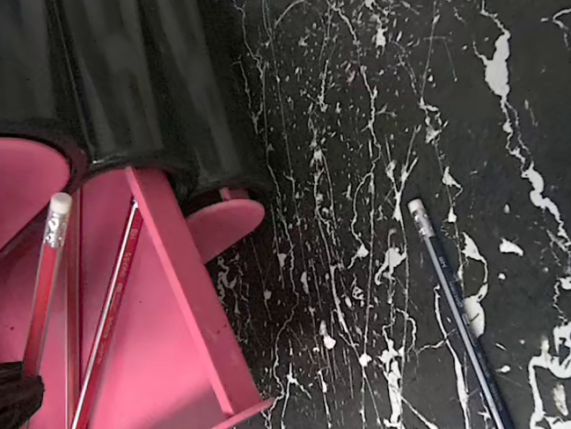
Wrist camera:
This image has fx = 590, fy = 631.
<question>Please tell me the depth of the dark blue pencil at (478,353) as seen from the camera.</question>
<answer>approx. 25.9 cm</answer>
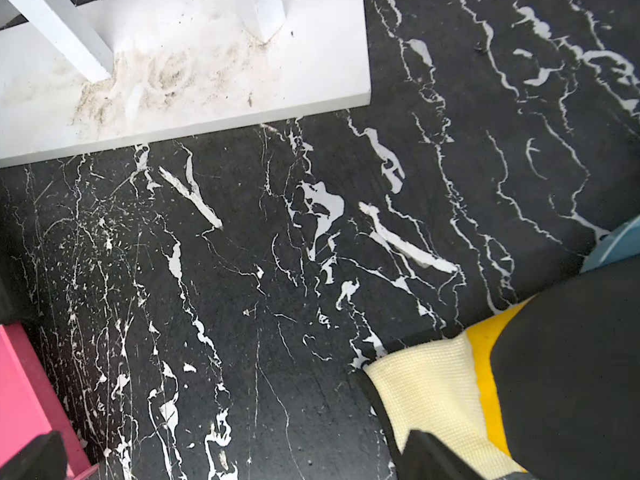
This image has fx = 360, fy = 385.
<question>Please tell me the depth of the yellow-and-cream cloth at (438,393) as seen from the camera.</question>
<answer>approx. 23.5 cm</answer>
